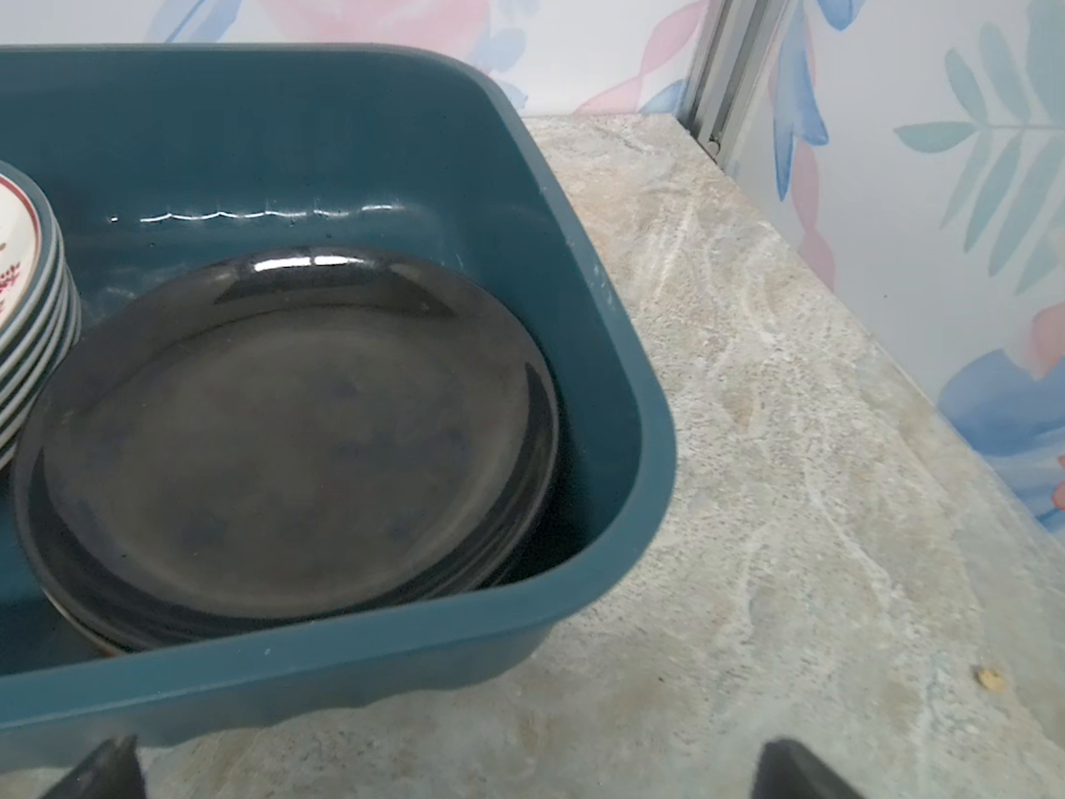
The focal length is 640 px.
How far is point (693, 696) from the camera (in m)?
0.18
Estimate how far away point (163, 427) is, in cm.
19.8
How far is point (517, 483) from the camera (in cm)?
17.7
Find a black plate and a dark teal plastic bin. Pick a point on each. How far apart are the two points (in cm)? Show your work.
Black plate: at (284, 454), depth ~ 19.7 cm
Dark teal plastic bin: at (195, 156), depth ~ 28.3 cm
Gap in the image plane ~ 13.2 cm
Depth gap = 28.3 - 19.7 = 8.6 cm
Distance = sqrt(gap in the image plane**2 + depth gap**2) = sqrt(13.2**2 + 8.6**2) = 15.8 cm
